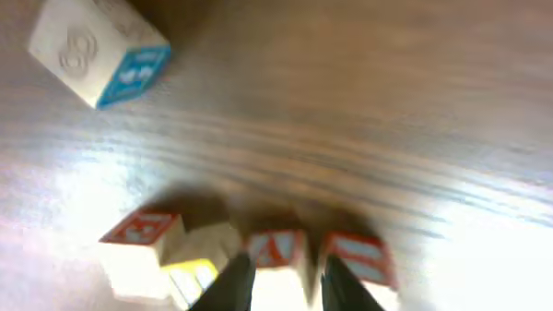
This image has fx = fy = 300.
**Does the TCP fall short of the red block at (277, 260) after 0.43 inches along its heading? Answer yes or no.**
Yes

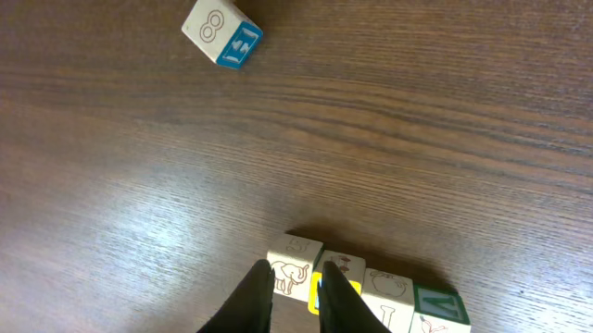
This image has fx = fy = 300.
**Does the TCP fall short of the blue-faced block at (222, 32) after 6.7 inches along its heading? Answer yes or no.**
No

